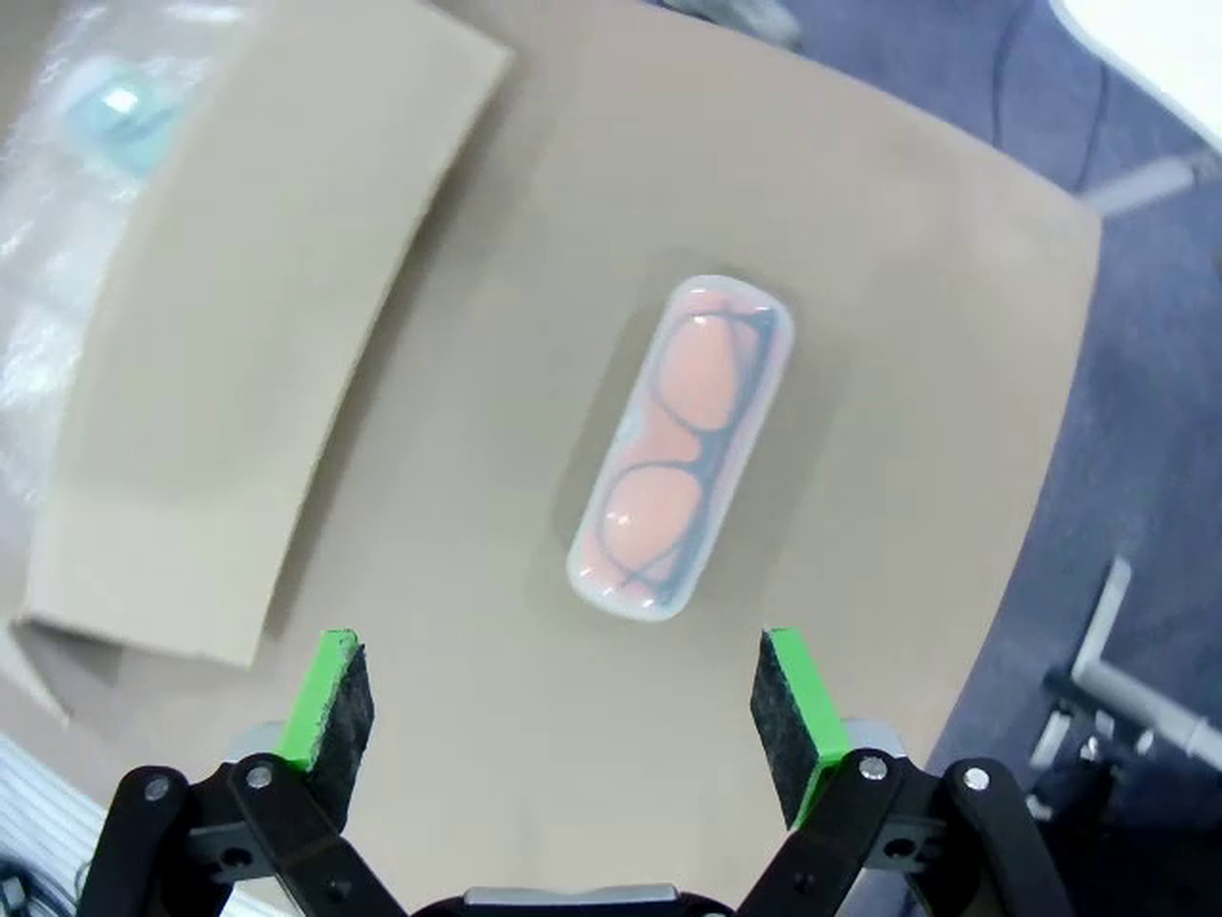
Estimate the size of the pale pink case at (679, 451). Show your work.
Actual size ≈ 17.3 cm
Edge pixels: (614, 614), (746, 286)
Size in the image = √((746 − 614)² + (614 − 286)²) = 354 px
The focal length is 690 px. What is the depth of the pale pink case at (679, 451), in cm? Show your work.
Distance = focal length × actual size / size in the image = 690 × 17.3 / 354 = 33.7 cm
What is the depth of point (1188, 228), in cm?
111.7
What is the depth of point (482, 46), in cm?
28.9
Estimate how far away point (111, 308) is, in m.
0.238
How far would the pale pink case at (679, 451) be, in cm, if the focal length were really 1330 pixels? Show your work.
Distance = focal length × actual size / size in the image = 1330 × 17.3 / 354 = 65.0 cm
